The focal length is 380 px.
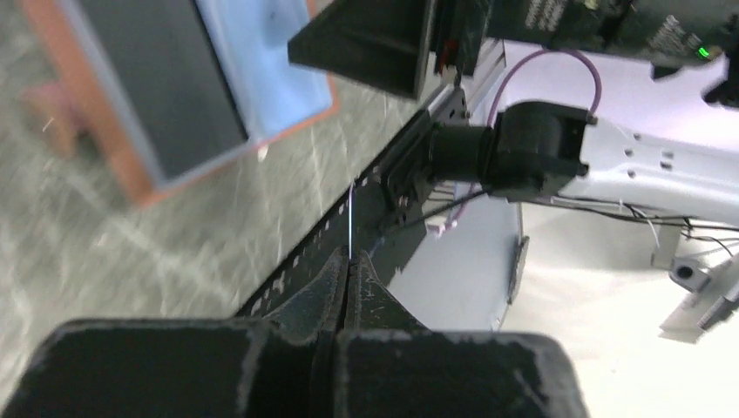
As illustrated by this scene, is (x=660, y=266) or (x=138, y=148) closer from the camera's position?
(x=138, y=148)

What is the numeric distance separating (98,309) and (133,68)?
113 mm

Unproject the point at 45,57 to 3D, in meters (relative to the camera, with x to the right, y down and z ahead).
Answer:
(-0.128, -0.061, 0.148)

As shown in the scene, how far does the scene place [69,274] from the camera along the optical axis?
6.49 inches

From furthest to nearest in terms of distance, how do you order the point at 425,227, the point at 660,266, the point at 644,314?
the point at 644,314 → the point at 660,266 → the point at 425,227

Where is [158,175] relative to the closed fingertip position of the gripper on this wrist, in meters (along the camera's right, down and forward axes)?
(-0.095, -0.035, 0.030)

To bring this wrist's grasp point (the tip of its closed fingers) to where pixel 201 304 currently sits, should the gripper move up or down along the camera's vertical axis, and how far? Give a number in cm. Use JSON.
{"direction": "down", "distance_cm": 3.7}

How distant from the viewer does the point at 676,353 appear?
824mm

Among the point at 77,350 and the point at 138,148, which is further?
the point at 138,148

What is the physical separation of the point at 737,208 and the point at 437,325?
335 millimetres

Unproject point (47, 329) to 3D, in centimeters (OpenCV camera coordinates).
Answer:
(-13.9, 5.1, 16.1)

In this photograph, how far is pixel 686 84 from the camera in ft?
1.636

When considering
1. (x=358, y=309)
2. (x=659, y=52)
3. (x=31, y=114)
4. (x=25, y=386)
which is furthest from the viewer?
(x=659, y=52)

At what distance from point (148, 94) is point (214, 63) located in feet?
0.134

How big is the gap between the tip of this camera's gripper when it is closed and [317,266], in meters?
0.156

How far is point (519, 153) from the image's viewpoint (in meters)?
0.327

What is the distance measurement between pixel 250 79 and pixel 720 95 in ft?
0.784

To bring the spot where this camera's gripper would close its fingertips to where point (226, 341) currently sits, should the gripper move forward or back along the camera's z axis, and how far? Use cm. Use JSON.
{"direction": "back", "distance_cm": 11.6}

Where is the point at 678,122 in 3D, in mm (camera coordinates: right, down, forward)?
(443, -127, 531)

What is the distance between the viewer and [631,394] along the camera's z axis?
88.2 centimetres

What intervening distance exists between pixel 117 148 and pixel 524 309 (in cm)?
97.6

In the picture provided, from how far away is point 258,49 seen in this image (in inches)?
8.67

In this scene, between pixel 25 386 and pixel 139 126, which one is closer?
pixel 25 386

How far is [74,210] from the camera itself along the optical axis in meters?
0.163

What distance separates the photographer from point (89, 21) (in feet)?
0.492

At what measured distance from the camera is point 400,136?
0.375 metres

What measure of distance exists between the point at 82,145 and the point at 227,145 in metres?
0.066
